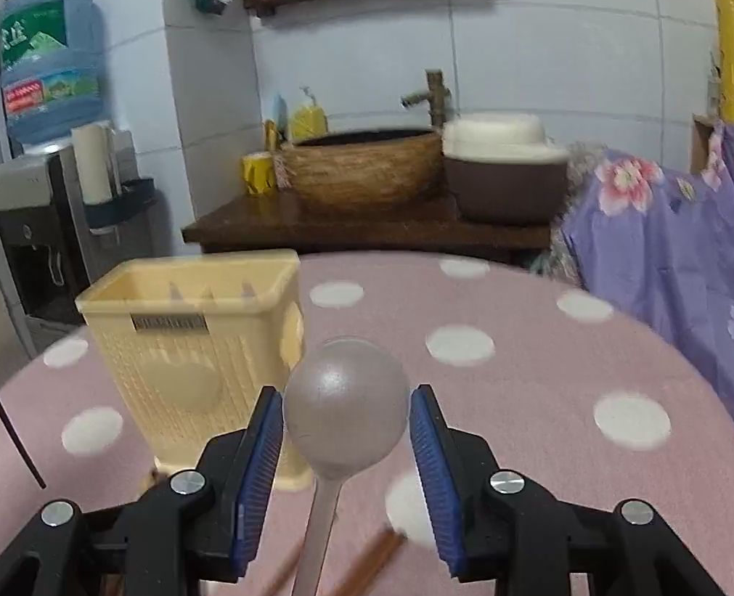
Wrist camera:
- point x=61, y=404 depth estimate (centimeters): 39.4
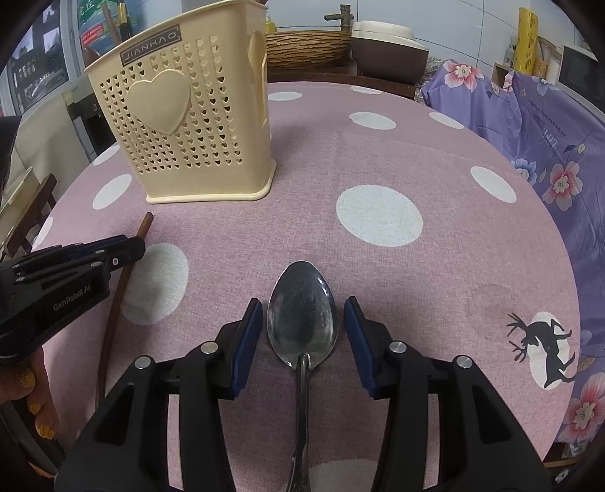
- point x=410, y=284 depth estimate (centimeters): 13.6
